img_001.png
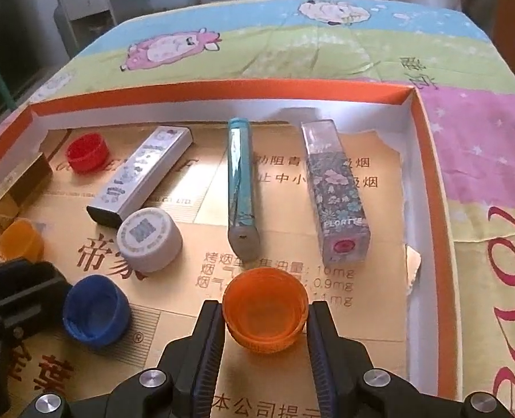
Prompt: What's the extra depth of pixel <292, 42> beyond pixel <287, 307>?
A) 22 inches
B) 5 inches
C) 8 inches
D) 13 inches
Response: C

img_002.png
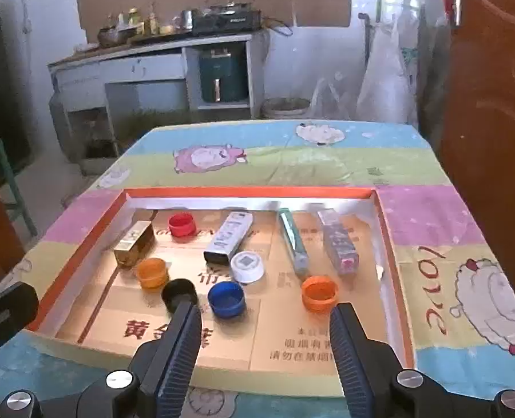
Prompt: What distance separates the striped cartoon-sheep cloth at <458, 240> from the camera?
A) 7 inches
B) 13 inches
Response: B

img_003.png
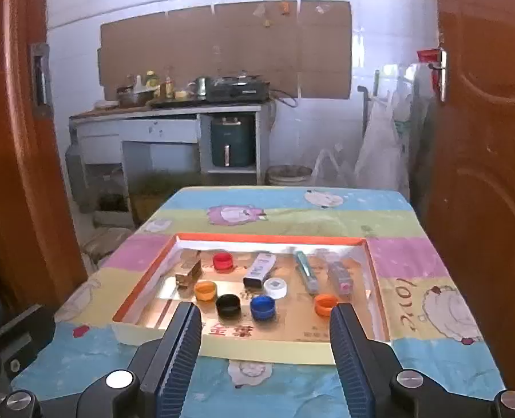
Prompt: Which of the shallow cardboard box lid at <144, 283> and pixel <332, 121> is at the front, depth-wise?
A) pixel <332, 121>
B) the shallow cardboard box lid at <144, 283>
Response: B

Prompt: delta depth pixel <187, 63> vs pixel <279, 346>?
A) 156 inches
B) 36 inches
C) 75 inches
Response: C

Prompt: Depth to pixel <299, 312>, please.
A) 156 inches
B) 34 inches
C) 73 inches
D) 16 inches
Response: D

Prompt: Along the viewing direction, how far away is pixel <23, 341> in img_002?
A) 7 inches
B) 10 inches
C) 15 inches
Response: B

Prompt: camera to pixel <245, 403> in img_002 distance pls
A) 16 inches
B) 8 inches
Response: B

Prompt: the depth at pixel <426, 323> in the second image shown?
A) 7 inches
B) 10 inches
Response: B

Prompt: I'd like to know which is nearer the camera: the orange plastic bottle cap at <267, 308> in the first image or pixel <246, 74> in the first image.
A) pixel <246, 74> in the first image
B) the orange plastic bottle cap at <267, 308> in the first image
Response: B

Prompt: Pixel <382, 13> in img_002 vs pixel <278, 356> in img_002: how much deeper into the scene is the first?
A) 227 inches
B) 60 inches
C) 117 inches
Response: B

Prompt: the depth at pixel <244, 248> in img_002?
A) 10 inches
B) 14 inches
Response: B

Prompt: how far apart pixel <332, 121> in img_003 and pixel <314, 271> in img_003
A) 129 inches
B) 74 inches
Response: B

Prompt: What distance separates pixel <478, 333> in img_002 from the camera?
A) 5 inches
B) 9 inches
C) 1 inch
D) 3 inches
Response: B

